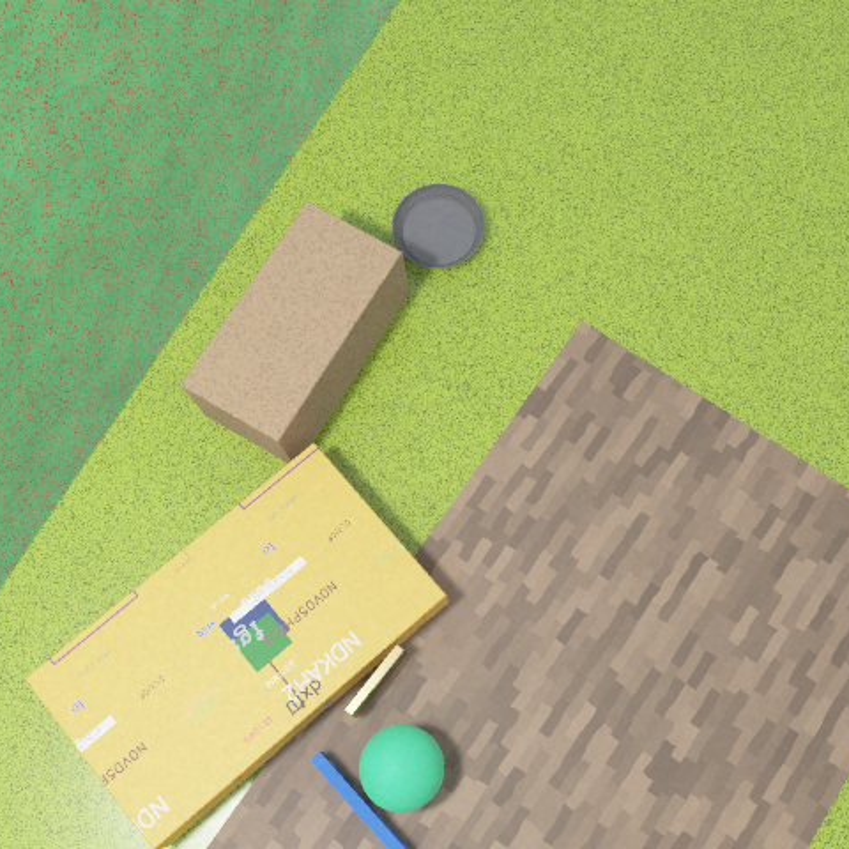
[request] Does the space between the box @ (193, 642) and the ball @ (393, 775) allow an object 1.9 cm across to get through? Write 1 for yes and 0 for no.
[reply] 1
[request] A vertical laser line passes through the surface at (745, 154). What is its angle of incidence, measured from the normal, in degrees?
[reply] 0 deg
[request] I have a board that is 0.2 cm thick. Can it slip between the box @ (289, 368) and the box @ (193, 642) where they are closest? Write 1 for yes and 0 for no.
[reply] 1
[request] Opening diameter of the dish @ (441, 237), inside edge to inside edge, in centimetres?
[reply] 6.8 cm
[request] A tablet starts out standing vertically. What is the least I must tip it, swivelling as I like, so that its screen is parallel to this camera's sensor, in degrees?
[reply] 73 deg
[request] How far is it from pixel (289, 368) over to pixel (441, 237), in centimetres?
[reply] 17.5 cm
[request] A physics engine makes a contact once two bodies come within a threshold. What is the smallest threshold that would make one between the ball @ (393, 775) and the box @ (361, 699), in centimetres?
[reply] 1.9 cm
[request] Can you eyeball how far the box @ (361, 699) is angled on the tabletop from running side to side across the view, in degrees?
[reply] 51 deg
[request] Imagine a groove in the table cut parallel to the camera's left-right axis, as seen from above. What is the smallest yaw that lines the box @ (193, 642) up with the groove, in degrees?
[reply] 40 deg
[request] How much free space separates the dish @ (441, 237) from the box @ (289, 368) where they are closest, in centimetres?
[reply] 1.7 cm
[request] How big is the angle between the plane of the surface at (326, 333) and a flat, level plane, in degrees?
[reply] 0 deg
